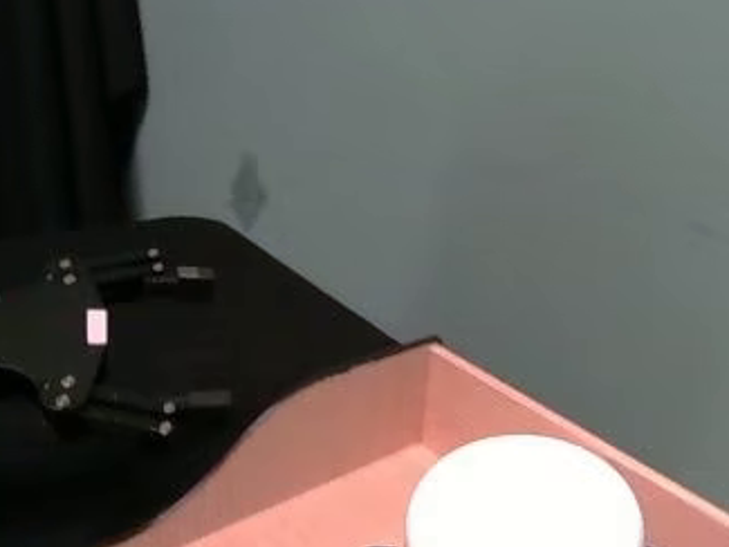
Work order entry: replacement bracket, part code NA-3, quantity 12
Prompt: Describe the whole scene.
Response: A black robotic gripper with two open fingers reaches in from the left above a black surface. At the bottom is part of an open, salmon-coloured box or tray containing a bright white round object. Behind them is a plain grey surface with a few faint marks, and dark material hangs at the upper left.

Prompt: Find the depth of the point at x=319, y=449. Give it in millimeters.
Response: 384

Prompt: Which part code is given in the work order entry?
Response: The part code is NA-3.

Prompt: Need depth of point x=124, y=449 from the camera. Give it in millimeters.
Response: 552

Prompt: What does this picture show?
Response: It shows a black two-fingered robot gripper over a dark surface, next to an open pinkish-orange box with a round white object in it.

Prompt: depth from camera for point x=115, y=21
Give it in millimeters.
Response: 979

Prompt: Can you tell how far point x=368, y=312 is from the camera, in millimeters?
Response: 739

